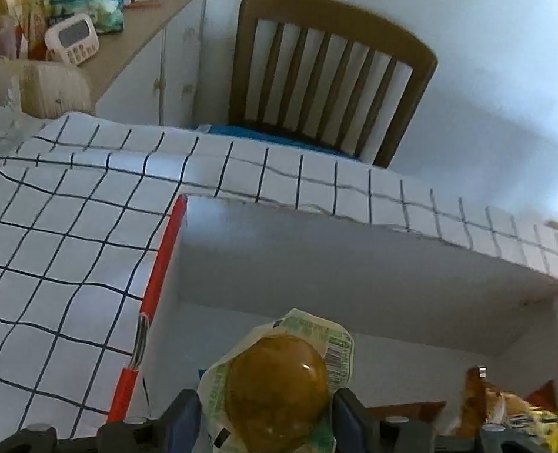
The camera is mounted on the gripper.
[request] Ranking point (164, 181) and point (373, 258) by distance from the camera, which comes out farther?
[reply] Point (164, 181)
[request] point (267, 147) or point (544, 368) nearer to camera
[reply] Point (544, 368)
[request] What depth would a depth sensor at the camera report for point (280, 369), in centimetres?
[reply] 13.0 cm
